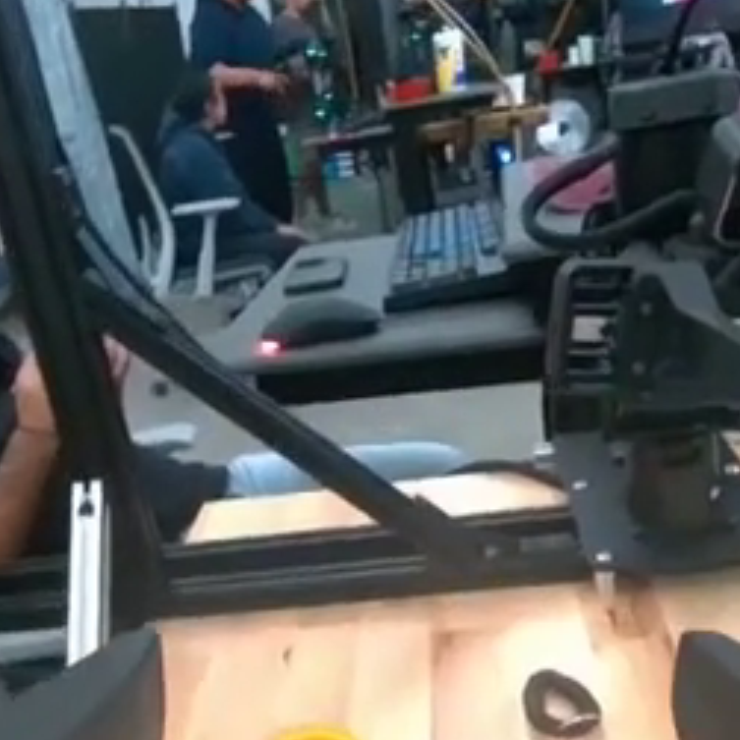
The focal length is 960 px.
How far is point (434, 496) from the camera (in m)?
0.76
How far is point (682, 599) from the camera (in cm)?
57.9
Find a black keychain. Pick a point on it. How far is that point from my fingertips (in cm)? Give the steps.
Where the fingertips would meet: at (429, 673), depth ≈ 10.9 cm
Black keychain: at (552, 682), depth ≈ 51.8 cm
Ahead = object depth - fingertip depth = 51.8 - 10.9 = 40.9 cm
Right of the fingertips ≈ 10.7 cm
Down from the fingertips ≈ 7.5 cm
Distance = √(ahead² + right² + down²) = √(40.9² + 10.7² + 7.5²) = 42.9 cm
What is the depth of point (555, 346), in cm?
41.2
